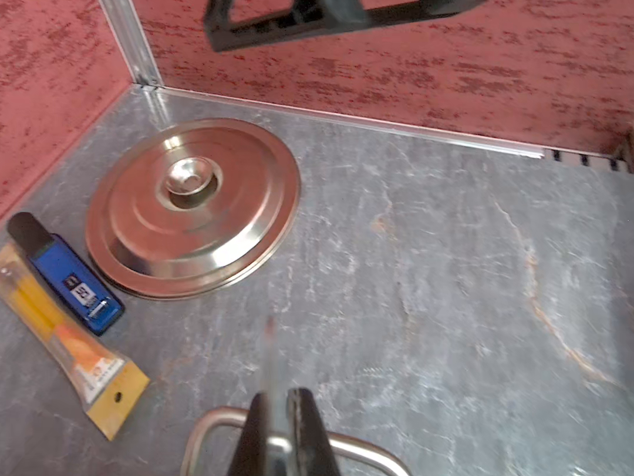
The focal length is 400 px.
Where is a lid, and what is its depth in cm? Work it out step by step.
Position in the image: (242, 214)
Edge pixels: (85, 242), (300, 175)
Size in the image = √((300 − 85)² + (242 − 175)²) = 225 px
Actual size ≈ 26.3 cm
Depth = focal length × actual size / size in the image = 400 × 26.3 / 225 = 46.8 cm
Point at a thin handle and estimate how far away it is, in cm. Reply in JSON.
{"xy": [272, 359], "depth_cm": 35.5}
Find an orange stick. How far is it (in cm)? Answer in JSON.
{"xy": [66, 341], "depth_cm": 37.1}
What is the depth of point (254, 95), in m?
0.675
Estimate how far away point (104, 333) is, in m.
0.391
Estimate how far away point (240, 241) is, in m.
0.432
